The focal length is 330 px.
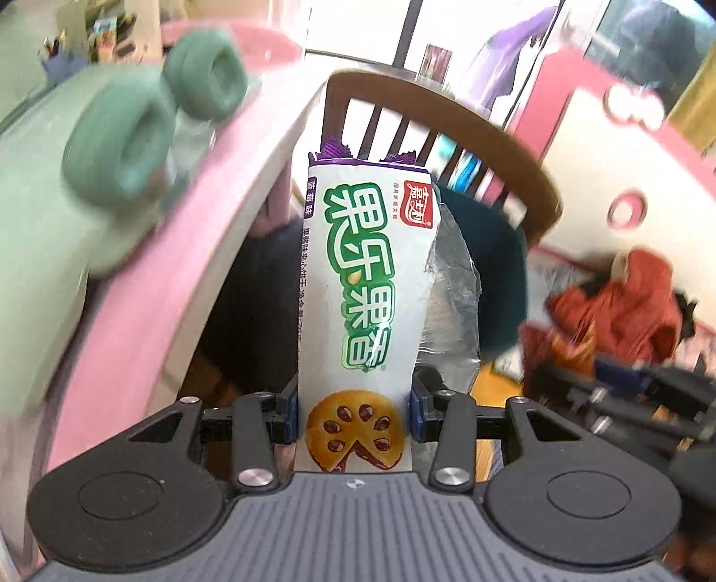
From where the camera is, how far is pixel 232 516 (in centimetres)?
4.7

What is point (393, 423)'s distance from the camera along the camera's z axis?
0.348 ft

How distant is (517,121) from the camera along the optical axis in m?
0.504

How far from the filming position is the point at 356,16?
1597 millimetres

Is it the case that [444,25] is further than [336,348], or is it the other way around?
[444,25]

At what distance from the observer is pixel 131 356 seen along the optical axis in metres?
0.202

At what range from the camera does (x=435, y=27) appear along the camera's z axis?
5.109ft

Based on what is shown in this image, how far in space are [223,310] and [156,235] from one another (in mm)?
307

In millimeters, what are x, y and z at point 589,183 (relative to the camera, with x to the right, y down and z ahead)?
(472, -232, 541)

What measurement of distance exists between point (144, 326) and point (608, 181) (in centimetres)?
78.9

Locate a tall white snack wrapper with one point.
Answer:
(365, 287)

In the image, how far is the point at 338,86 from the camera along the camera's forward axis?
49.1 cm

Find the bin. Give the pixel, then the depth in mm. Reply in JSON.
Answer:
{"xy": [492, 269], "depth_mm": 408}

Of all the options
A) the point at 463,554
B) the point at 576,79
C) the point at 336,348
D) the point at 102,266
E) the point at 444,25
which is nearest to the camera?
the point at 463,554

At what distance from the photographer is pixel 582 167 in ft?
1.708

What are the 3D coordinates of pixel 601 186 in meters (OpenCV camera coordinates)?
(0.504, -0.228, 0.535)

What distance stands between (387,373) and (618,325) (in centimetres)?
63.9

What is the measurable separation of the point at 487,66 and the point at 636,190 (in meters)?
0.892

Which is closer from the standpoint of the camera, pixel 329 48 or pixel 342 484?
pixel 342 484
